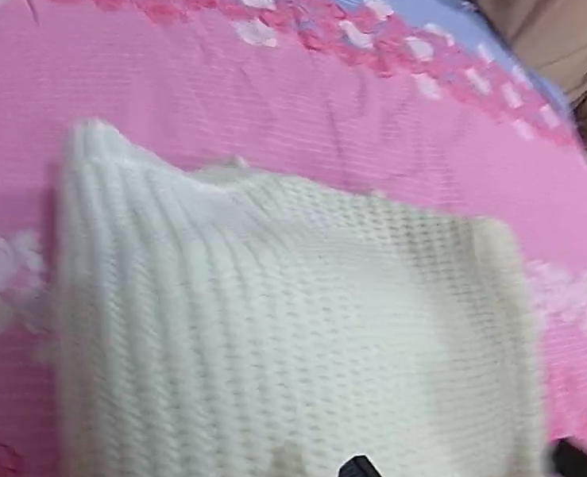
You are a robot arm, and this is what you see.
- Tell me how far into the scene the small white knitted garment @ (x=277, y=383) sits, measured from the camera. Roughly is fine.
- Its depth is about 14 centimeters.
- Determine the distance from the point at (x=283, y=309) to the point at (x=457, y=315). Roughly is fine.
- Just about 10 centimeters.
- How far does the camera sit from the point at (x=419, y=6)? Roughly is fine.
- 54 centimeters from the camera.
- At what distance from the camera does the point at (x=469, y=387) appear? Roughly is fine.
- It's about 20 centimeters away.
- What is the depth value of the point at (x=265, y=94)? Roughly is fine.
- 31 centimeters.
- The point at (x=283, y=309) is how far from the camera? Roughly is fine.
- Maybe 15 centimeters.
